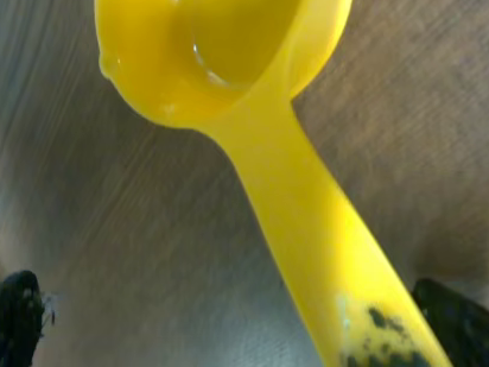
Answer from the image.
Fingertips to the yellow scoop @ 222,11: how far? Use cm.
7.8 cm
